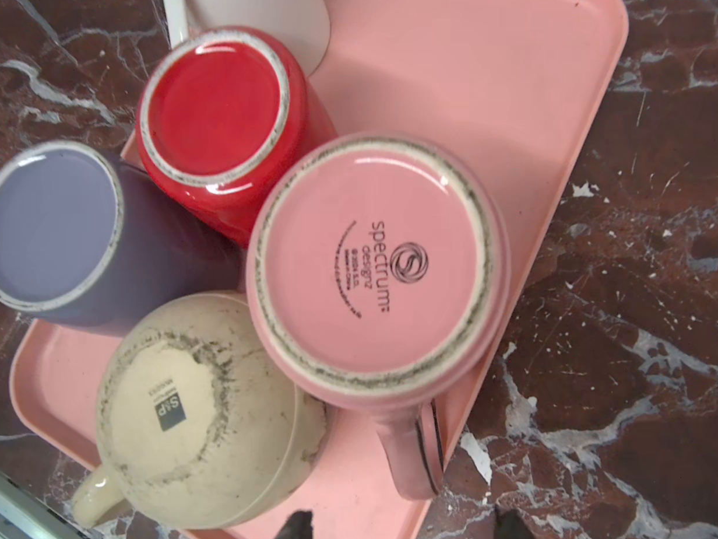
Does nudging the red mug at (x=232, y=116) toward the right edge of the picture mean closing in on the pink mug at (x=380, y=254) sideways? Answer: Yes.
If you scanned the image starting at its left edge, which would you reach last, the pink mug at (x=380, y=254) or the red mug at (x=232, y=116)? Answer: The pink mug.
